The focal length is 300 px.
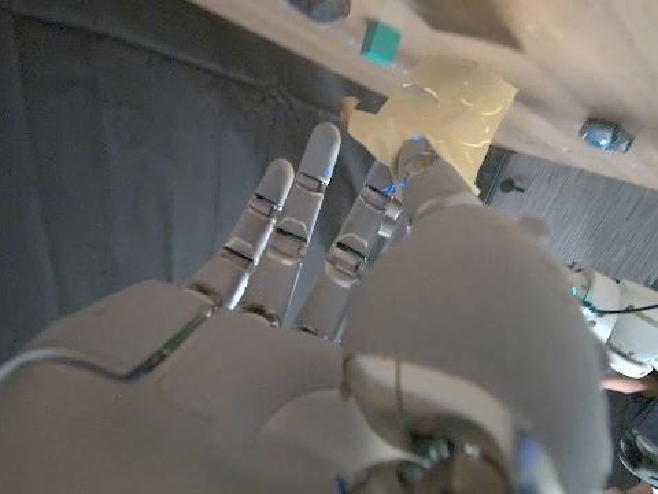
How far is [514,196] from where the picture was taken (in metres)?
2.033

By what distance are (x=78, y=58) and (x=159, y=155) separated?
16.6 cm

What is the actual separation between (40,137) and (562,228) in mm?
2266

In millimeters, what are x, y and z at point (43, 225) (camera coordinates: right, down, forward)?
(-524, -35, 574)

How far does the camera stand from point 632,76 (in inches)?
8.24

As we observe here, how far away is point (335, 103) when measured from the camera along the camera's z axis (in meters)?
0.718

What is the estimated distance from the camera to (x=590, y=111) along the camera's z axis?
1.023 feet

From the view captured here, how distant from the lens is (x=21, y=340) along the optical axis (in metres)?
0.644

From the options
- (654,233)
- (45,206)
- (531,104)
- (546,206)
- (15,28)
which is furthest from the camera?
(546,206)

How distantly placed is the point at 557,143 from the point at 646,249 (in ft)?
5.066

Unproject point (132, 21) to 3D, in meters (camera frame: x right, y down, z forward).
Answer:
(-0.314, -0.333, 0.507)

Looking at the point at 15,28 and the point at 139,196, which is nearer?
the point at 15,28

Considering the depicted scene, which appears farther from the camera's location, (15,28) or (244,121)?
(244,121)

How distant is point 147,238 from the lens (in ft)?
2.146

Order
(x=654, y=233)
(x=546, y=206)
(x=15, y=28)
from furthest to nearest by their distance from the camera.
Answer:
1. (x=546, y=206)
2. (x=654, y=233)
3. (x=15, y=28)

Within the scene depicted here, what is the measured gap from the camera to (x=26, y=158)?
20.65 inches

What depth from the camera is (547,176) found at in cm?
187.2

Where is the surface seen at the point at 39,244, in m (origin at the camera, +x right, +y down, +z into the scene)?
(-0.542, -0.002, 0.583)

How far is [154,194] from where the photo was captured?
624mm

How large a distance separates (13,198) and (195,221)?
28.7 cm

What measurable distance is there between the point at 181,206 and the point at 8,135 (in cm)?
26.4

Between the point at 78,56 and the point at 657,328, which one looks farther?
the point at 78,56

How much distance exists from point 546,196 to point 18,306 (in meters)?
2.367
